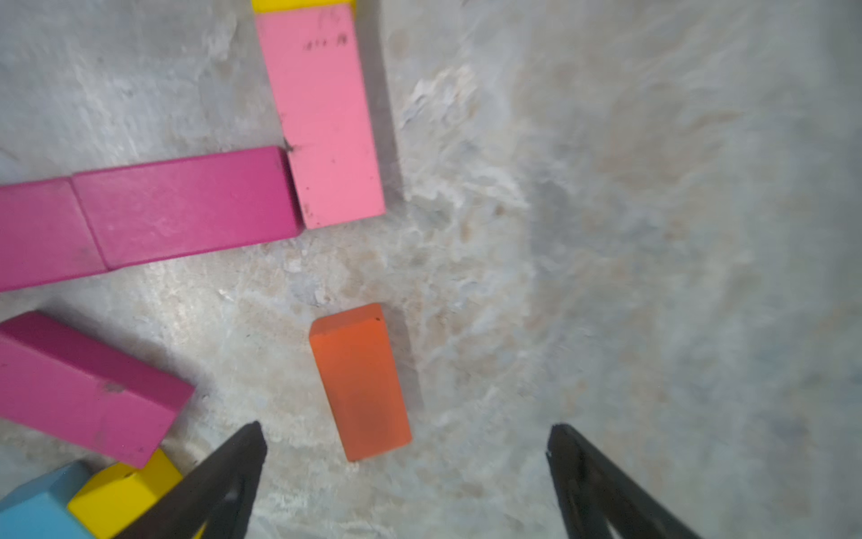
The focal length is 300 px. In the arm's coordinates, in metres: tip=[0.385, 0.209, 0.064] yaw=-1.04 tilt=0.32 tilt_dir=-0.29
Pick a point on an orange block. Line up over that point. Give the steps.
Orange block: pixel (360, 382)
Spot straight below the gripper: (396, 381)
Gap right in the picture ~ -0.014 m
Gap up in the picture ~ 0.001 m
Picture right, in the arm's axes = (cos(yaw), sin(yaw)) = (cos(-1.04), sin(-1.04)) = (0.506, -0.862)
Picture up, in the arm's axes = (-sin(yaw), cos(yaw)) = (0.862, 0.506)
Move = gap right * picture right + gap up * picture up = -0.014 * (0.506, -0.862) + 0.001 * (0.862, 0.506) = (-0.006, 0.013) m
New position = tip + move = (0.385, 0.209) + (-0.006, 0.013) = (0.379, 0.222) m
Length of the move = sqrt((-0.006)**2 + 0.013**2) = 0.014 m
Lined up already (within 0.02 m)? 0.014 < 0.02, so yes
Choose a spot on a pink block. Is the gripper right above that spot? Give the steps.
Pink block: pixel (322, 117)
Spot straight below the gripper: (396, 381)
Gap right in the picture ~ -0.023 m
Gap up in the picture ~ 0.093 m
Picture right, in the arm's axes = (cos(yaw), sin(yaw)) = (cos(-1.04), sin(-1.04)) = (0.506, -0.862)
Picture up, in the arm's axes = (-sin(yaw), cos(yaw)) = (0.862, 0.506)
Move = gap right * picture right + gap up * picture up = -0.023 * (0.506, -0.862) + 0.093 * (0.862, 0.506) = (0.069, 0.067) m
New position = tip + move = (0.385, 0.209) + (0.069, 0.067) = (0.454, 0.276) m
Length of the move = sqrt(0.069**2 + 0.067**2) = 0.096 m
Lined up (within 0.02 m)? 0.096 >= 0.02, so no
